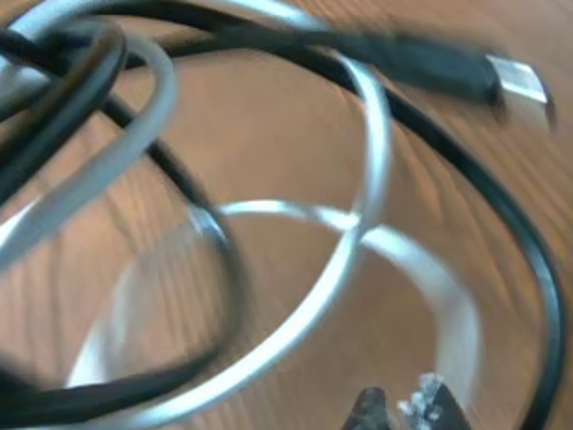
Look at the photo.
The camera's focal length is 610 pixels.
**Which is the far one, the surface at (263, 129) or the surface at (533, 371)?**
The surface at (263, 129).

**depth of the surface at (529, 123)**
397 millimetres.

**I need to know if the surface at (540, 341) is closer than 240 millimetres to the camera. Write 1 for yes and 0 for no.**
0

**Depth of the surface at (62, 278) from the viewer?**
453 millimetres.

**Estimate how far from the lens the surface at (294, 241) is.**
404 millimetres.

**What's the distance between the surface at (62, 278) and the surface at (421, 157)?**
265 millimetres.

